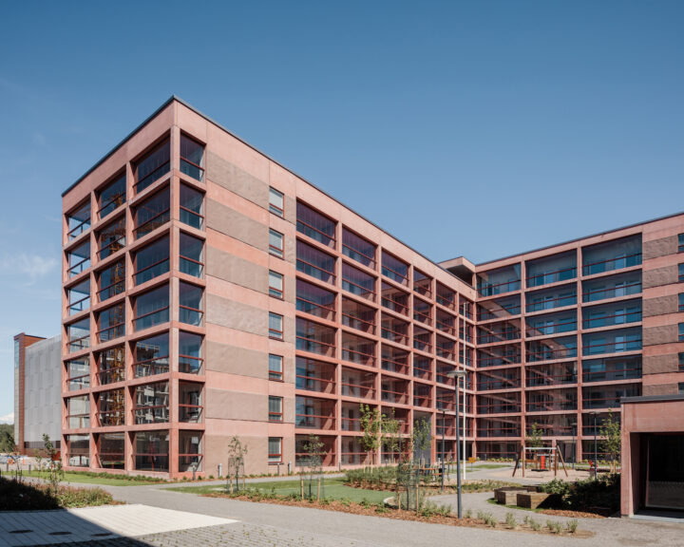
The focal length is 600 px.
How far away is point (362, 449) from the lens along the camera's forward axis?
58906 mm

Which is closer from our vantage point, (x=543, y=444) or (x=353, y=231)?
(x=353, y=231)

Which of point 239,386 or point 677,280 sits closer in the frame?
point 239,386

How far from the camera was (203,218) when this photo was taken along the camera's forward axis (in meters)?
43.2

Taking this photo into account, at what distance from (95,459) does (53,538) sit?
34907 millimetres

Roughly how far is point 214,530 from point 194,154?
33.0 meters

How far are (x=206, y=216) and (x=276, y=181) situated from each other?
8993 mm

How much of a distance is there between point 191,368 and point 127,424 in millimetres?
6708

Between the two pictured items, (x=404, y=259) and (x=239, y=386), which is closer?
(x=239, y=386)

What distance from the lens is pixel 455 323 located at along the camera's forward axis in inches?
3105

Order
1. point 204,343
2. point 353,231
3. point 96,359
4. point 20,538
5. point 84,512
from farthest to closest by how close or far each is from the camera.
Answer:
point 353,231 → point 96,359 → point 204,343 → point 84,512 → point 20,538

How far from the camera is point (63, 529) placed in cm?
1645

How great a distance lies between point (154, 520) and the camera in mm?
18344

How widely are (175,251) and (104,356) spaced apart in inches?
595

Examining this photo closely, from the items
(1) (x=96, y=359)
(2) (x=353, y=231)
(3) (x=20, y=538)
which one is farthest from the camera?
(2) (x=353, y=231)

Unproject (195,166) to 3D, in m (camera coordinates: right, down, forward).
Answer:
(-10.68, -7.77, 43.56)

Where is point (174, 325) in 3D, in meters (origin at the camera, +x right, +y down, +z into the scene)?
(-11.08, 3.42, 39.59)

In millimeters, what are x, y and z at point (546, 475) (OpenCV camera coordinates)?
(15584, 15367, 45594)

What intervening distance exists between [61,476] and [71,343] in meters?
32.5

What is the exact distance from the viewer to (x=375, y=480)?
33.8 meters

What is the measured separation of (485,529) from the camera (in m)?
17.8

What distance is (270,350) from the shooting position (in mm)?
46688

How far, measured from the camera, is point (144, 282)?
43.6m
